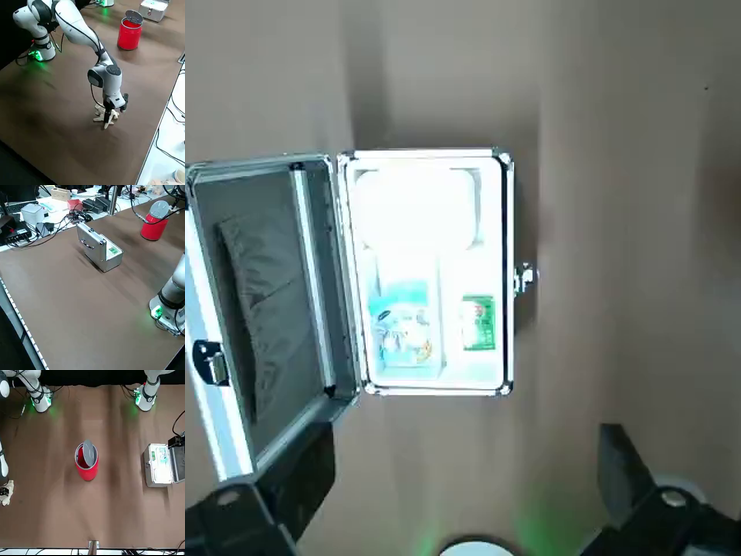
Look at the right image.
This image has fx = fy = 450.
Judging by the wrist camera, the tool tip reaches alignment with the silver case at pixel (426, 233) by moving up.
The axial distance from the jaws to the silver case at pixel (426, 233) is 0.287m.
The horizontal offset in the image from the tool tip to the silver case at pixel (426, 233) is 0.060m to the left.
